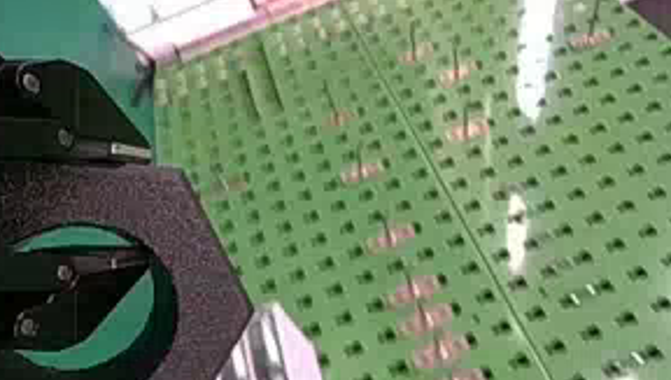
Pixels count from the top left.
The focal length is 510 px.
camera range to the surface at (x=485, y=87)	37.1 inches.
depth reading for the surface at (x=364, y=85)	40.8 inches.
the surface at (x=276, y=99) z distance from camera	42.6 inches.
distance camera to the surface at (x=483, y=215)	30.7 inches.
